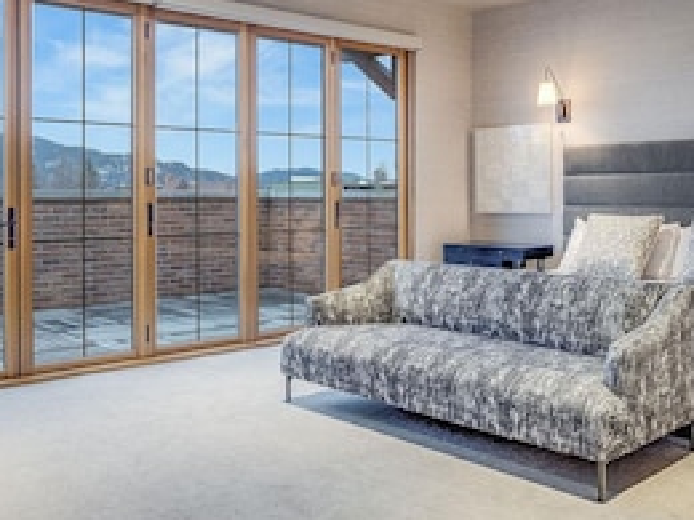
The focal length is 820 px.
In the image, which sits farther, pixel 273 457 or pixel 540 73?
pixel 540 73

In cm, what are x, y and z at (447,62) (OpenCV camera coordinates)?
(87, -177, 738)

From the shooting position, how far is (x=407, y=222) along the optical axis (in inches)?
282

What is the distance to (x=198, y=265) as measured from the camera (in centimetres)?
577

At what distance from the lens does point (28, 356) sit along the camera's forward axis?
4.85 meters

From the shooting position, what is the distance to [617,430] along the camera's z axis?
10.6 ft

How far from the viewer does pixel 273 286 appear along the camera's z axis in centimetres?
625

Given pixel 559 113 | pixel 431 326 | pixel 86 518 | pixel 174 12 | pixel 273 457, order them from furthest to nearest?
pixel 559 113, pixel 174 12, pixel 431 326, pixel 273 457, pixel 86 518

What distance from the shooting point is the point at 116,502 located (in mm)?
3075

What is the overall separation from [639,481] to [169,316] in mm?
3249

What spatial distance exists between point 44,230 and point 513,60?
14.4 feet

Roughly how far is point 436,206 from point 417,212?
0.82 ft

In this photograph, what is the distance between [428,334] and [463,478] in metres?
1.01

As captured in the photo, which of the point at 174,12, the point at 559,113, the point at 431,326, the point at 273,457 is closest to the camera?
the point at 273,457

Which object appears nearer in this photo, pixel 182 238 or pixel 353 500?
pixel 353 500

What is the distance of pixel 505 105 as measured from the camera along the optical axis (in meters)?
7.37

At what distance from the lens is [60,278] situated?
4.98m

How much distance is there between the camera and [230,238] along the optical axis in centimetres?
593

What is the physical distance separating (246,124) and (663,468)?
142 inches

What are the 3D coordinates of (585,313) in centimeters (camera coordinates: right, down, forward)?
(108, 24, 391)

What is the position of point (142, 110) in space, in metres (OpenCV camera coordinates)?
(-1.36, -0.99, 5.28)

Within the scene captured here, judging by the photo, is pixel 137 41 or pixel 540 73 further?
pixel 540 73

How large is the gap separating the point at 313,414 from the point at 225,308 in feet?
6.10
